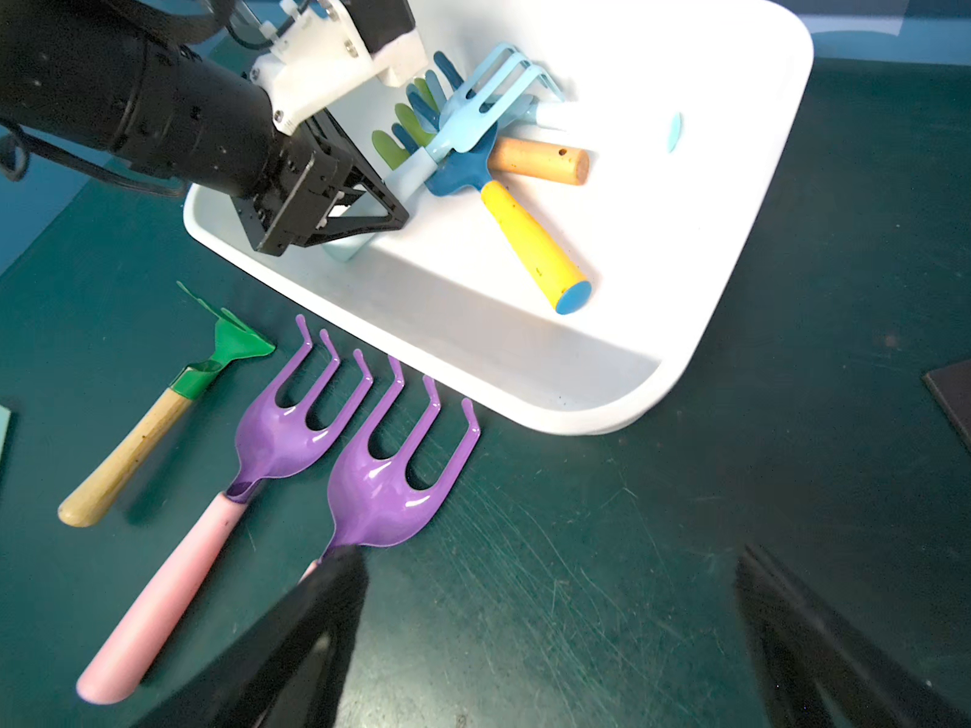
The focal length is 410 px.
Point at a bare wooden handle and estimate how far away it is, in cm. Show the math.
Location: (538, 159)
Edges: (491, 152), (589, 169)
Apparent span = sqrt((589 - 491)^2 + (169 - 152)^2) = 99 px
Physical span: about 7.6 cm
Depth = focal length * physical span / apparent span = 410 * 7.6 / 99 = 31.5 cm
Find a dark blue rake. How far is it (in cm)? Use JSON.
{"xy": [463, 173], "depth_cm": 30.2}
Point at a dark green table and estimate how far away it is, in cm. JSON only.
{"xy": [653, 534], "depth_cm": 19.9}
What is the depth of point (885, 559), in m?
0.17
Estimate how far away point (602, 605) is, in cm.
19.2
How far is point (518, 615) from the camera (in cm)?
19.8
